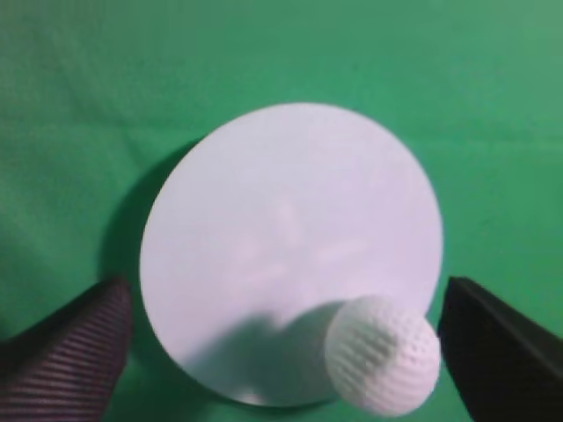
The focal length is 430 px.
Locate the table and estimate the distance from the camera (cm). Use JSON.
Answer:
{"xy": [78, 105], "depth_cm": 17.0}

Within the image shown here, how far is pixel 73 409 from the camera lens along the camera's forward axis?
0.072 metres

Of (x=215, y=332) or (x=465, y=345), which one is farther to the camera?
(x=215, y=332)

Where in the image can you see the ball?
(383, 355)

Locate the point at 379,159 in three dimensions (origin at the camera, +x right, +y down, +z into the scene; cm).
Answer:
(3.7, -1.4, 16.5)

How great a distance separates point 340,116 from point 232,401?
123mm

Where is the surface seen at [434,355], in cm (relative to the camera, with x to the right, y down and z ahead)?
(3.8, 4.0, 10.8)

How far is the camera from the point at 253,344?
0.557 ft

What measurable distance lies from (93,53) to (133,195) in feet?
0.186

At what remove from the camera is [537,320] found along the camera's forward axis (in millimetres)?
178

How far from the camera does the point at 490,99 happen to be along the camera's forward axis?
6.69 inches

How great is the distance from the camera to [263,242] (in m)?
0.166

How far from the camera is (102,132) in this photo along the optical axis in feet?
0.560

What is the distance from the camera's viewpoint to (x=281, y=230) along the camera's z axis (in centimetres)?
16.6

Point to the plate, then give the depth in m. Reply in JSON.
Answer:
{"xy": [281, 221], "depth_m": 0.165}

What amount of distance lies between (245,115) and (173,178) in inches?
1.37

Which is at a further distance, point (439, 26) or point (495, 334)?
point (439, 26)

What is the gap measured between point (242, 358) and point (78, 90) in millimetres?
122

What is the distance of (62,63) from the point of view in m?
0.168
